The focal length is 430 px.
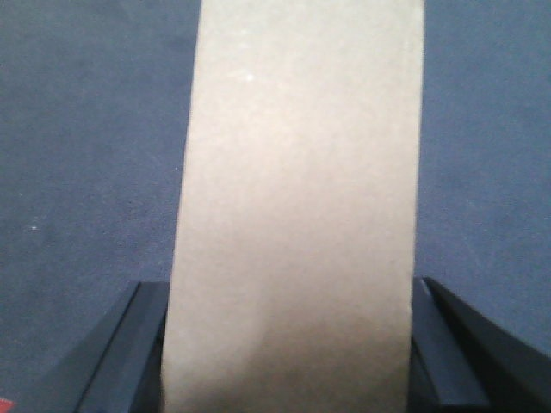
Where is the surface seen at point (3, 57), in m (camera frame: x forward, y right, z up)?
(0.537, -0.340, 0.170)

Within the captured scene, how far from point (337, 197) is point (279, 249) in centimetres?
1.5

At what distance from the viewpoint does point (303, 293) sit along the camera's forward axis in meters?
0.081

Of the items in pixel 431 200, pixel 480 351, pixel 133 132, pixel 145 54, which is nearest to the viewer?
pixel 480 351

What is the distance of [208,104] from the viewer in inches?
3.36

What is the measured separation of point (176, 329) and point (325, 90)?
0.055 meters

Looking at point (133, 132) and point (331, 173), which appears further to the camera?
point (133, 132)

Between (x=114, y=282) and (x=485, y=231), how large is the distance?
34.0cm

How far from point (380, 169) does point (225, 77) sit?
0.036 m

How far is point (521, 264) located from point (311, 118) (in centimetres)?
37.5

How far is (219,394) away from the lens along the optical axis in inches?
3.22

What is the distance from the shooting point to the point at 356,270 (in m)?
0.080

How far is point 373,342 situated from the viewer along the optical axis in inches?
3.15

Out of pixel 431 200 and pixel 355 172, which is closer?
pixel 355 172

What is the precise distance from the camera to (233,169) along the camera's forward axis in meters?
0.084

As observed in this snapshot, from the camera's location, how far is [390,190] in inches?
3.26

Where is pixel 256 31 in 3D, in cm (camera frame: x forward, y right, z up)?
(8.6, -0.4, 3.3)

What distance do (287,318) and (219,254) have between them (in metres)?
0.018

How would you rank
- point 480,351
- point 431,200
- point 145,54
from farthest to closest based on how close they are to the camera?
point 145,54, point 431,200, point 480,351

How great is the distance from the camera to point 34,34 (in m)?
0.561

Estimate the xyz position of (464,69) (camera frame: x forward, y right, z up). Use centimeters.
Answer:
(51.6, 22.9, 14.9)

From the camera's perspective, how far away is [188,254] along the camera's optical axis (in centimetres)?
8.3
